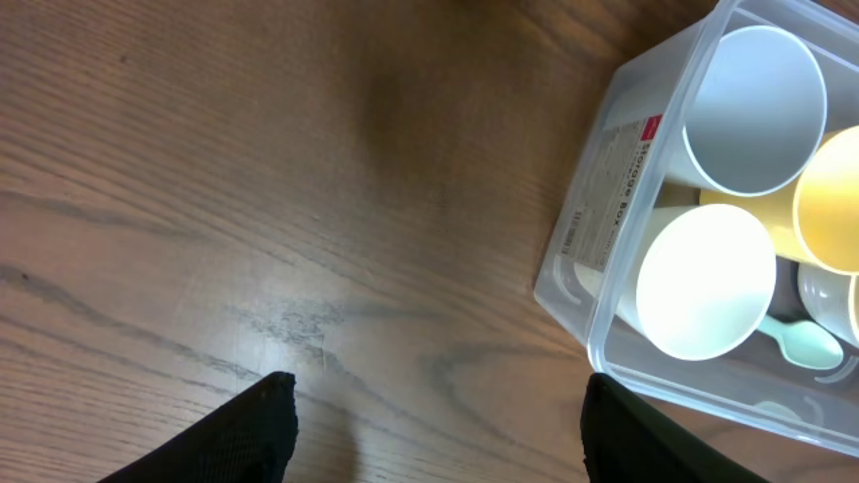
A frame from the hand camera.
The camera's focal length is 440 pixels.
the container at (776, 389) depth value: 32.9 centimetres
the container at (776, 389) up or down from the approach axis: Down
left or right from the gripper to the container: Right
